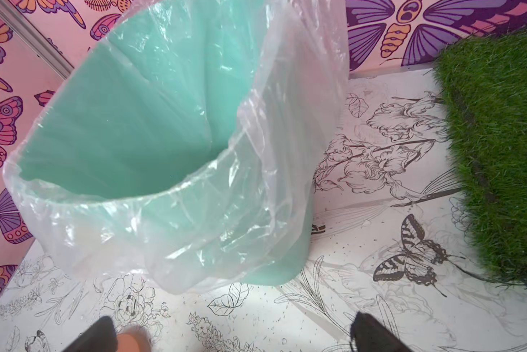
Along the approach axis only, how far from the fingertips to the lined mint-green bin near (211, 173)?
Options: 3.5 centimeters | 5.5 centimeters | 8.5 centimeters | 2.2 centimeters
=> 3.5 centimeters
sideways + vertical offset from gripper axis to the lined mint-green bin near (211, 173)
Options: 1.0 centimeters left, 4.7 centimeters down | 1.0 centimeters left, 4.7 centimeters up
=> 1.0 centimeters left, 4.7 centimeters up
